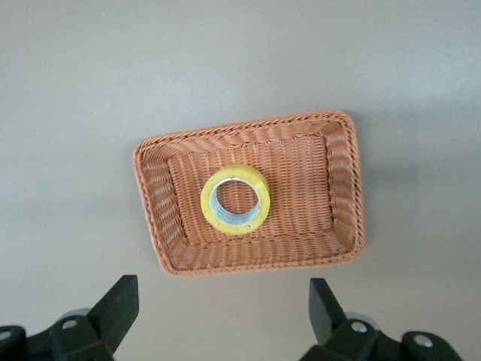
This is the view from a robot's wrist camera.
**Question:** The brown basket — how wide is it in reality?
**Answer:** Around 24.1 cm across.

**Question:** How long is the brown basket, as best you can tell?
**Answer:** It's 34.4 cm long.

**Question:** Width of the tape greater than 25 cm? (yes/no)
**Answer:** no

